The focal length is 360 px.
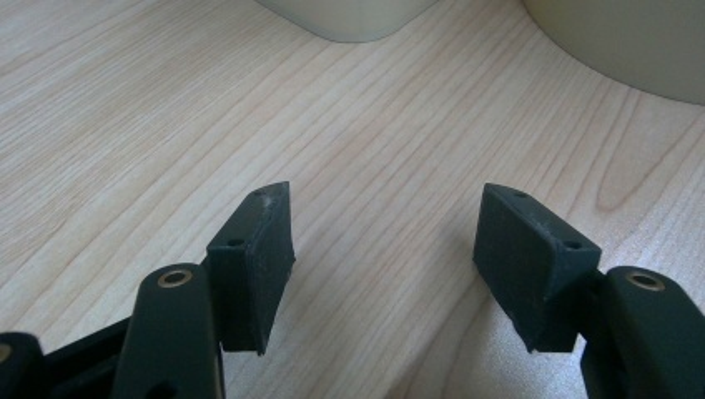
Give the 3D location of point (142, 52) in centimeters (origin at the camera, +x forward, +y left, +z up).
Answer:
(15.8, 9.3, 6.5)

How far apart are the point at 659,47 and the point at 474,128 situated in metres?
0.06

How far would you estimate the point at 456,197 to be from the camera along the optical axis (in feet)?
0.38

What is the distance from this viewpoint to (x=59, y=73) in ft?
0.51

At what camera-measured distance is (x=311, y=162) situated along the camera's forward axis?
0.13 m

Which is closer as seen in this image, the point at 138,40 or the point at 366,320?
the point at 366,320

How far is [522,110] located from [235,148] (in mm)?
105

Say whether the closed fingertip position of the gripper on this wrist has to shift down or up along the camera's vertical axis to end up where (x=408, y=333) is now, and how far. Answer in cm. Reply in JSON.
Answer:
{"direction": "down", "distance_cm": 2.9}

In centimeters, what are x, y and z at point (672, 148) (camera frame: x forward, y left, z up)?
(12.0, -10.7, 1.7)

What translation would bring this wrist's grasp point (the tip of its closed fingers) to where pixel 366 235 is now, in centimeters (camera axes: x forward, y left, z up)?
(-0.1, 0.5, -0.4)

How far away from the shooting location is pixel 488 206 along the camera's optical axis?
3.43 inches

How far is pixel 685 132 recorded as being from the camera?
0.401ft

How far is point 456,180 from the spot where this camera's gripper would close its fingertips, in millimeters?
29

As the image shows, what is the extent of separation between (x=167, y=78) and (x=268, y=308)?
4.70 inches

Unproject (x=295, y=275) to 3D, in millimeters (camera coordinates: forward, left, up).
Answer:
(108, 17, -22)

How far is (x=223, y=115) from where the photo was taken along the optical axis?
138 mm

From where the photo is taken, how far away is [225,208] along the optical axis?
120mm

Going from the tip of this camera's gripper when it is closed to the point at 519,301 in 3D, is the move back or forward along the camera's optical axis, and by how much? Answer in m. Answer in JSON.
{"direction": "back", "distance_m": 0.037}

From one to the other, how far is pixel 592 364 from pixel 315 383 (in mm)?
64

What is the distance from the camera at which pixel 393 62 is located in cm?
14.5

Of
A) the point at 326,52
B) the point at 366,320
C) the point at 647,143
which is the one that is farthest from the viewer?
the point at 326,52

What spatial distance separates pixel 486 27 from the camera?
15.1cm

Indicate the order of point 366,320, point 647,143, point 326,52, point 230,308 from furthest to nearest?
point 326,52, point 647,143, point 366,320, point 230,308

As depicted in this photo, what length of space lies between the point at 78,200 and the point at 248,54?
85 mm

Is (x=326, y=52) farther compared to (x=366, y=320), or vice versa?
(x=326, y=52)

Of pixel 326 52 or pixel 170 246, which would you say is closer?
pixel 170 246

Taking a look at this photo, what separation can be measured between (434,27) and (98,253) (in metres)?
0.15
